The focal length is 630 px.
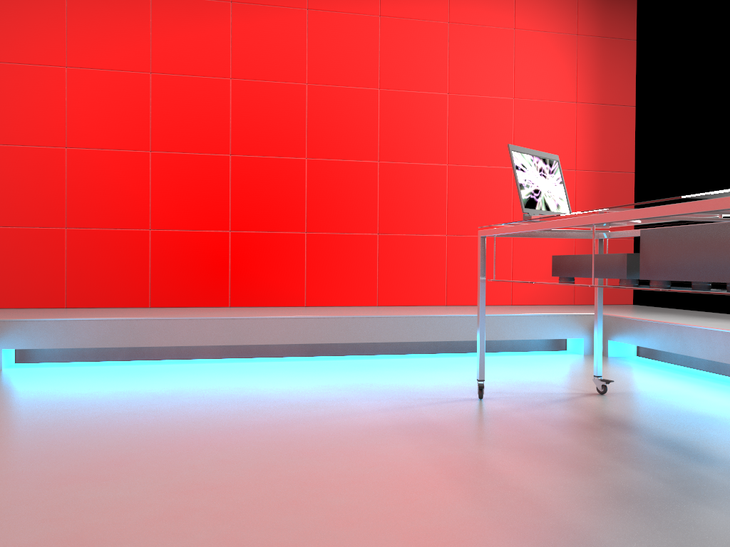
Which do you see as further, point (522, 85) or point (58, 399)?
point (522, 85)

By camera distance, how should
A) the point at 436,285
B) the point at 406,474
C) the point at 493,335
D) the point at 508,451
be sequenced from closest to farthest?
the point at 406,474 → the point at 508,451 → the point at 493,335 → the point at 436,285

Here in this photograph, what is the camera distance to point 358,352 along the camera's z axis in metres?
3.73

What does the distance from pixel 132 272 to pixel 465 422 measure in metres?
2.67

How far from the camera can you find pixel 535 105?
460cm

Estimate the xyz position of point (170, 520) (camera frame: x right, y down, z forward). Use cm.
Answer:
(-40, 51, 131)

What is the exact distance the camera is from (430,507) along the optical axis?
139 cm

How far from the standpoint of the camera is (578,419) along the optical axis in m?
2.21

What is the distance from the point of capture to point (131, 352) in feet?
11.3

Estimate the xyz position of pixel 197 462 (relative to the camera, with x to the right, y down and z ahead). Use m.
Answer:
(-0.45, 0.51, 1.69)

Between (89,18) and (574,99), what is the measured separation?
11.0 ft

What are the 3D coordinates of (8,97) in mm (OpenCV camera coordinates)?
(-2173, -1072, 3857)

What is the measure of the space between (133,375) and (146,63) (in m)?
2.12

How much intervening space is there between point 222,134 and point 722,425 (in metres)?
3.26

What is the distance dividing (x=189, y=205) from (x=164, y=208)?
0.16m

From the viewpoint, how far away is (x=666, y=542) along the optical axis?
1219mm

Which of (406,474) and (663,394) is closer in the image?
(406,474)

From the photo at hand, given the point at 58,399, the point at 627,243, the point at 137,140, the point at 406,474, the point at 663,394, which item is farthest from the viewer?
the point at 627,243

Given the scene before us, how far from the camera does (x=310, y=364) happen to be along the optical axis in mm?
3385

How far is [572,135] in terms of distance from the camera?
15.3ft

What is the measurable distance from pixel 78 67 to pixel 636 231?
3406mm

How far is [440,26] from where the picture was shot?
4.44m

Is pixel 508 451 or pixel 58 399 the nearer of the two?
pixel 508 451
